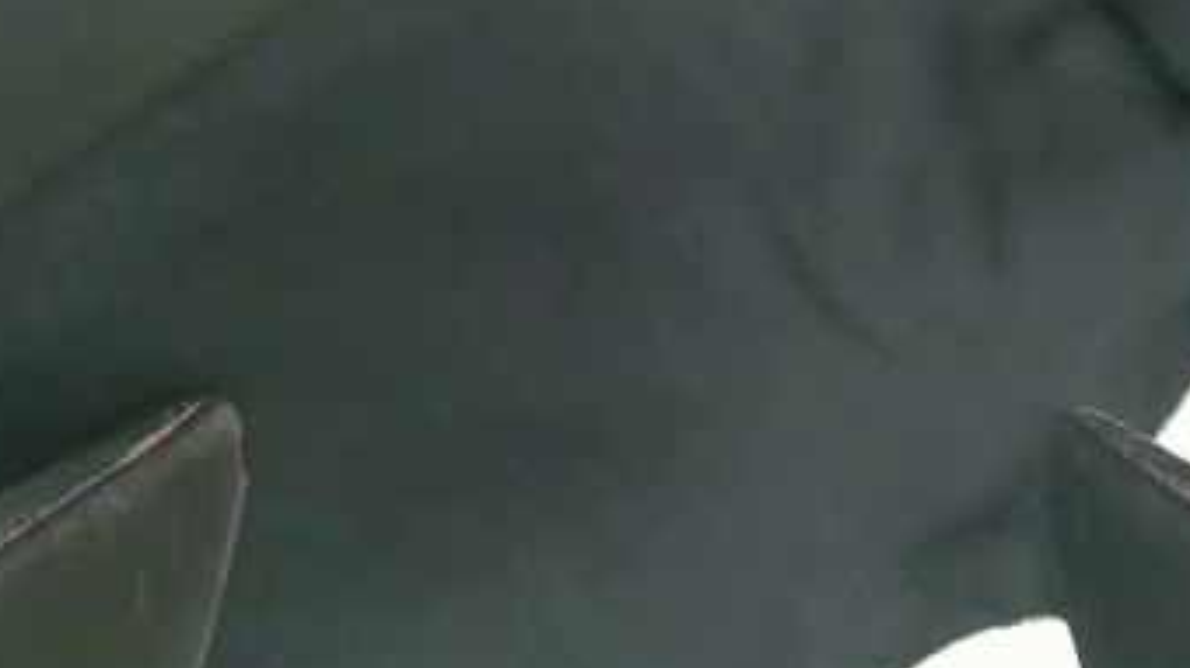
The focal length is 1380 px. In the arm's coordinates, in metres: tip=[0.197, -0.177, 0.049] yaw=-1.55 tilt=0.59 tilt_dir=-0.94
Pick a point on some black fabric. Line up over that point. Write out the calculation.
Black fabric: at (1020, 8)
Spot straight below the gripper: (522, 310)
Gap right in the picture ≈ 0.075 m
Gap up in the picture ≈ 0.026 m
Picture right, in the arm's axes = (cos(yaw), sin(yaw)) = (cos(-1.55), sin(-1.55)) = (0.021, -1.000)
Picture up, in the arm's axes = (-sin(yaw), cos(yaw)) = (1.000, 0.021)
Move = gap right * picture right + gap up * picture up = 0.075 * (0.021, -1.000) + 0.026 * (1.000, 0.021) = (0.028, -0.074) m
New position = tip + move = (0.197, -0.177) + (0.028, -0.074) = (0.225, -0.251) m
Length of the move = sqrt(0.028^2 + (-0.074)^2) = 0.079 m
Lined up already (within 0.02 m)? 0.079 >= 0.02, so no
